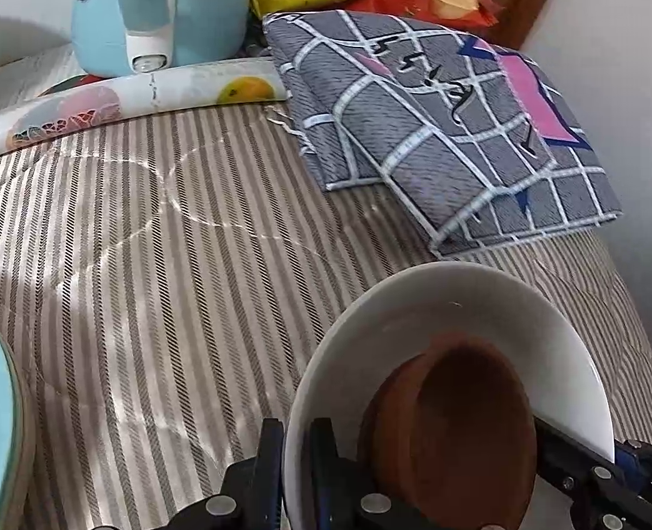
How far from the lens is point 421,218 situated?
180 millimetres

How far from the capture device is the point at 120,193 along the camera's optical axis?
0.623 ft

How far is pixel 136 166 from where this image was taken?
20.3 cm

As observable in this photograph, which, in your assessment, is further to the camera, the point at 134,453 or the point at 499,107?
the point at 499,107

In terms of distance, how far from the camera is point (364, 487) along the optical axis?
78mm

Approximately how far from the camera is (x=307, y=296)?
0.181 m

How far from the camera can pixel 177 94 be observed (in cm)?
21.9

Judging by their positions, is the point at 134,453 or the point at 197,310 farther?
the point at 197,310

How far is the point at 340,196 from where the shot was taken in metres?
0.223

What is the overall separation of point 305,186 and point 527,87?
0.717 ft

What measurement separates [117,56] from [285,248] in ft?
0.634

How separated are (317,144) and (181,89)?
0.097 metres

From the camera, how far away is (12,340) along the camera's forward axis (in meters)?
0.131

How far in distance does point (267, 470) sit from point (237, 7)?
1.002 ft

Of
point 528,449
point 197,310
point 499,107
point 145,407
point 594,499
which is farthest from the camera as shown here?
point 499,107

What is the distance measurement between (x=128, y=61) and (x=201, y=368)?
0.221 meters

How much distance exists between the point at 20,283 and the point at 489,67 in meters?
0.339

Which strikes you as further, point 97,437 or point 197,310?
point 197,310

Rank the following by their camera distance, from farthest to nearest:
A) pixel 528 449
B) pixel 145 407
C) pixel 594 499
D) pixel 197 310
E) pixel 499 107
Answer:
1. pixel 499 107
2. pixel 197 310
3. pixel 145 407
4. pixel 528 449
5. pixel 594 499

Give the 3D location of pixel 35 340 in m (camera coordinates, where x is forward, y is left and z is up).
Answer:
(0.135, 0.131, -0.028)

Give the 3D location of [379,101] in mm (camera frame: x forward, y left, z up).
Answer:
(185, -28, 85)

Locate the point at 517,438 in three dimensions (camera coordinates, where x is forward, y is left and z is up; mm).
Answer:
(114, -69, -58)

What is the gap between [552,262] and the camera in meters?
0.251
